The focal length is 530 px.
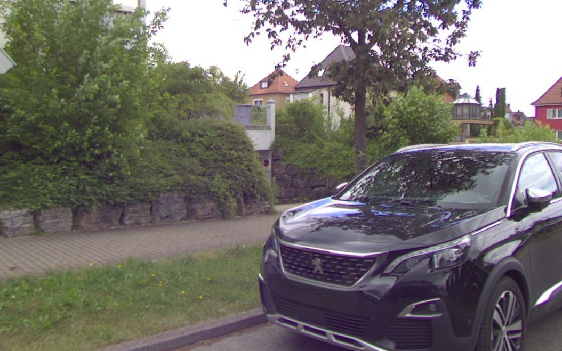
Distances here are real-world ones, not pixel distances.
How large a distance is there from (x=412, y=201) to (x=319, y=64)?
414 cm

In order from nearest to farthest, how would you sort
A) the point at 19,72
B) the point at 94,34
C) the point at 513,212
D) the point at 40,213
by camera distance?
the point at 513,212 → the point at 40,213 → the point at 19,72 → the point at 94,34

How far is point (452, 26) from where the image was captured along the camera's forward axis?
756 centimetres

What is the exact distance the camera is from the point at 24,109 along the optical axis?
27.1ft

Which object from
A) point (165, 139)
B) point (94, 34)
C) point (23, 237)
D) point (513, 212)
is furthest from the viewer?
point (165, 139)

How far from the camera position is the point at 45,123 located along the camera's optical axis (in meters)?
8.82

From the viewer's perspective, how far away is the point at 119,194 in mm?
8734

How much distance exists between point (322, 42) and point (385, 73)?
6.70 ft

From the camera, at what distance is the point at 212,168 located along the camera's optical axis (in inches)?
426

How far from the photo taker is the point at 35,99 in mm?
8203

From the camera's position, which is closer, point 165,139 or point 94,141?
point 94,141

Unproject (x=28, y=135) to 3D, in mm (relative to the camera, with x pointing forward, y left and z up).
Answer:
(8189, 4112, 617)

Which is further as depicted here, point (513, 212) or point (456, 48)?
point (456, 48)

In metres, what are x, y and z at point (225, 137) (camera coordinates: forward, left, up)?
(11.58, 1.24, 0.81)

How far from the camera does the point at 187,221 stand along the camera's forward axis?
31.3 feet

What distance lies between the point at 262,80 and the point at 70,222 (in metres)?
70.1

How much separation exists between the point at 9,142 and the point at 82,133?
1940 millimetres

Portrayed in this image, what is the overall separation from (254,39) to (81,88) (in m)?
2.85

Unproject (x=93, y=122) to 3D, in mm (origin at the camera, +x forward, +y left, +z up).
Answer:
(8225, 3034, 818)

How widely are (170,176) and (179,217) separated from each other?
78cm

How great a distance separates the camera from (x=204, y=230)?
877 cm

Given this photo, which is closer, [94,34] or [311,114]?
[94,34]

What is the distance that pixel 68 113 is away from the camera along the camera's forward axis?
8221 mm
